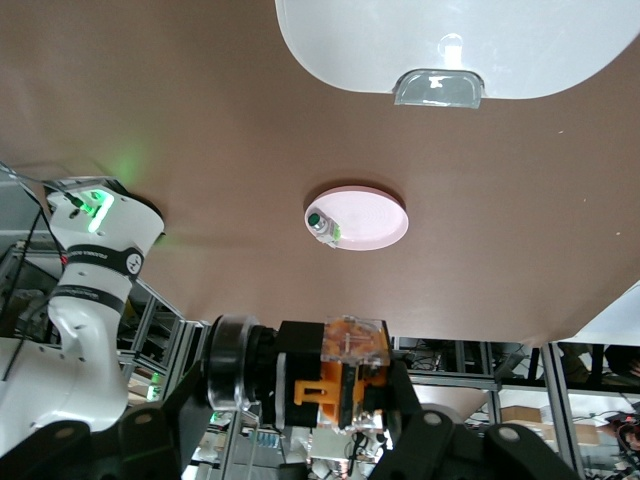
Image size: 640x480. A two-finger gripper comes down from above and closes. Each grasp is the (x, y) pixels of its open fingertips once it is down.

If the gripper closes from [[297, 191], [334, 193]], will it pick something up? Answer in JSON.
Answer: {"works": false, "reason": "finger_hits_object"}

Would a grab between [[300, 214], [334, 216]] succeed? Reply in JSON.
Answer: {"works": true}

